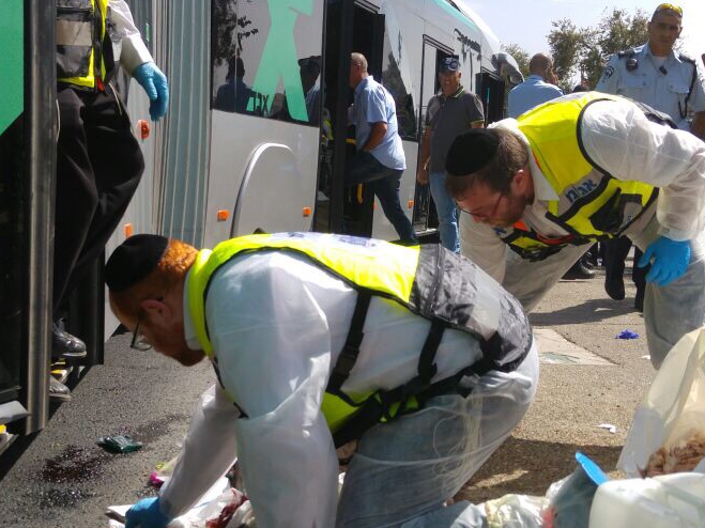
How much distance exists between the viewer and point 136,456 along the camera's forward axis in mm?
3940

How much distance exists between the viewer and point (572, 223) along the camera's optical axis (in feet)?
12.0

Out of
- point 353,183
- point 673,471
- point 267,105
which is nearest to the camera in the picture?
point 673,471

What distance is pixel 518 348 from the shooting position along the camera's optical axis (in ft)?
9.24

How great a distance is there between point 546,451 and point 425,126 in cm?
774

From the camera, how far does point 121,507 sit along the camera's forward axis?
3.28 m

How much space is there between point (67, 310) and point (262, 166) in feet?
8.21

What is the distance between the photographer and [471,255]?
13.5 ft

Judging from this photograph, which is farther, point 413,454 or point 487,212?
point 487,212

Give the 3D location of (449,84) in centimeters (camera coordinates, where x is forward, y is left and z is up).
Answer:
(927, -89, 163)

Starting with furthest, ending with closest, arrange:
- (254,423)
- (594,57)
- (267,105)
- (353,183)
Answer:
(594,57), (353,183), (267,105), (254,423)

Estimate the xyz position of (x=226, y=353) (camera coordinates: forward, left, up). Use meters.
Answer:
(2.37, 0.30, -0.21)

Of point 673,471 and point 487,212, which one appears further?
point 487,212

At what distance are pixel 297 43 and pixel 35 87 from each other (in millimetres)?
4466

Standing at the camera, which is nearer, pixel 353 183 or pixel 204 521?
pixel 204 521

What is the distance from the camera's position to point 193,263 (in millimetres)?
2567

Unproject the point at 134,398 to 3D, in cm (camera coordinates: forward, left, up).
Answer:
(483, 105, -64)

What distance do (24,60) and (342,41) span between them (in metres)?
5.69

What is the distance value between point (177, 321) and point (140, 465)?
1459 millimetres

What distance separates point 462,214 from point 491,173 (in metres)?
0.66

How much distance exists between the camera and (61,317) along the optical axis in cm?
396

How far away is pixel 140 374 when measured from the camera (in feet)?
17.5

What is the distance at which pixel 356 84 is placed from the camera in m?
8.31
